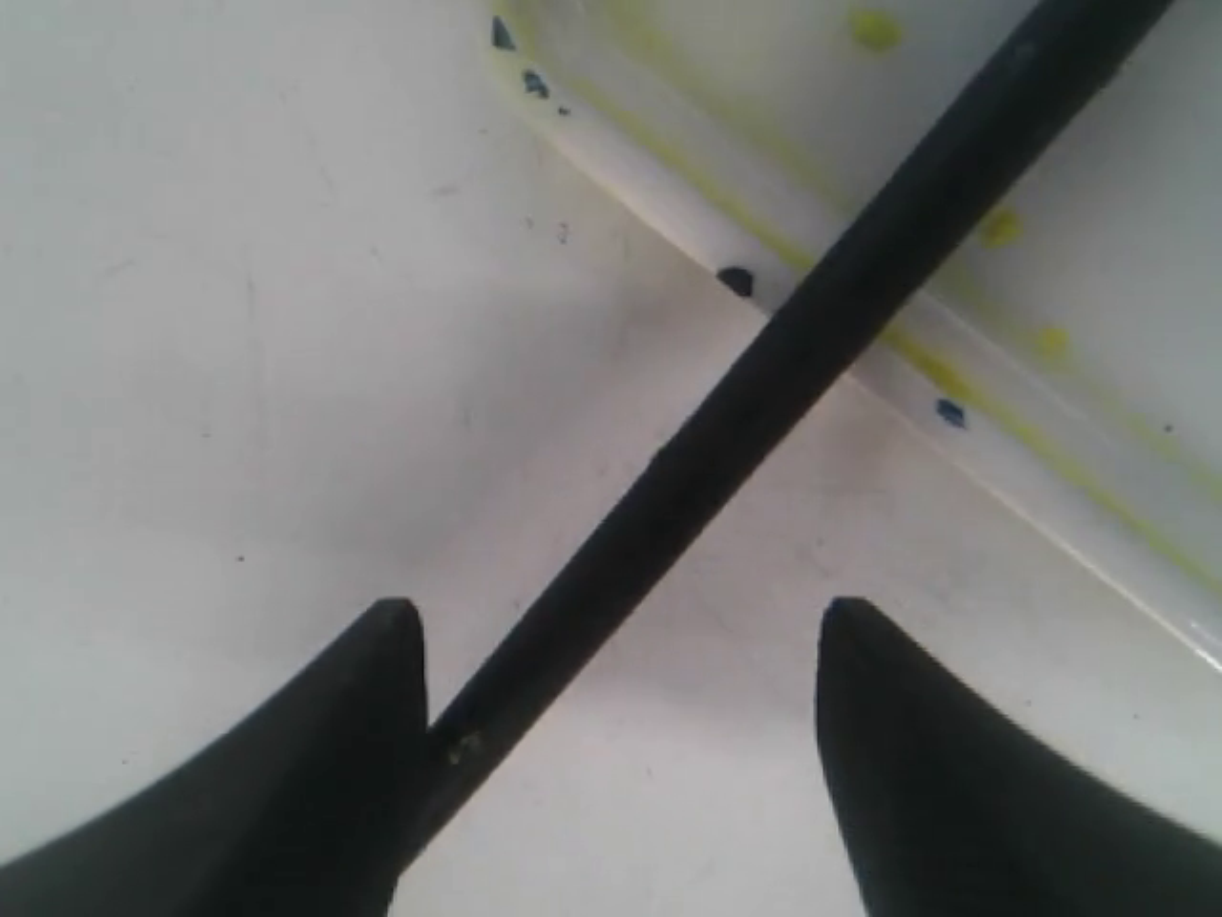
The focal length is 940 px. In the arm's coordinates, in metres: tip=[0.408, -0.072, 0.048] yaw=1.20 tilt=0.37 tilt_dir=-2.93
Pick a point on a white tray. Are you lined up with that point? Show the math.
White tray: pixel (745, 125)
Spot straight below the gripper: (655, 611)
Gap right in the picture ≈ 0.013 m
Gap up in the picture ≈ 0.075 m
Picture right, in the arm's axes = (cos(yaw), sin(yaw)) = (cos(1.20), sin(1.20)) = (0.362, 0.932)
Picture up, in the arm's axes = (-sin(yaw), cos(yaw)) = (-0.932, 0.362)
Move = gap right × picture right + gap up × picture up = 0.013 × (0.362, 0.932) + 0.075 × (-0.932, 0.362) = (-0.065, 0.039) m
Goal = tip + move = (0.408, -0.072) + (-0.065, 0.039) = (0.343, -0.033) m
Distance to move = √((-0.065)² + 0.039²) = 0.076 m
Lined up (within 0.02 m)? 0.076 ≥ 0.02, so no
